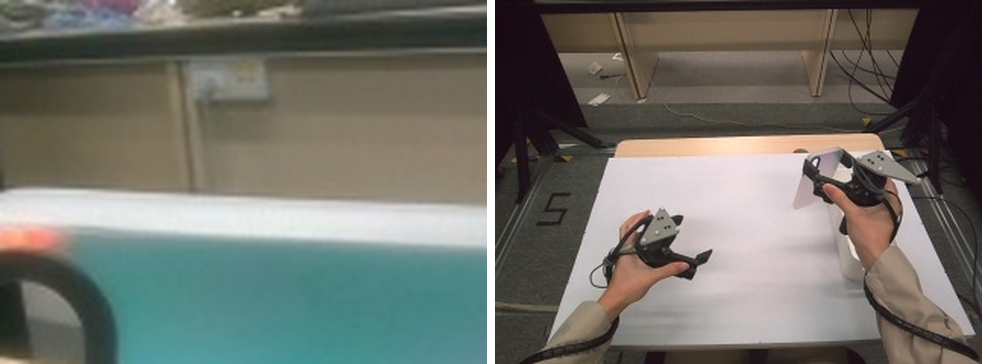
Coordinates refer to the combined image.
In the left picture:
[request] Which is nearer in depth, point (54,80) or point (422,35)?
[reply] point (422,35)
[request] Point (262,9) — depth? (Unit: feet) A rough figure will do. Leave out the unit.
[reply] 6
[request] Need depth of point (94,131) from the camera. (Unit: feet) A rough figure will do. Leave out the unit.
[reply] 6
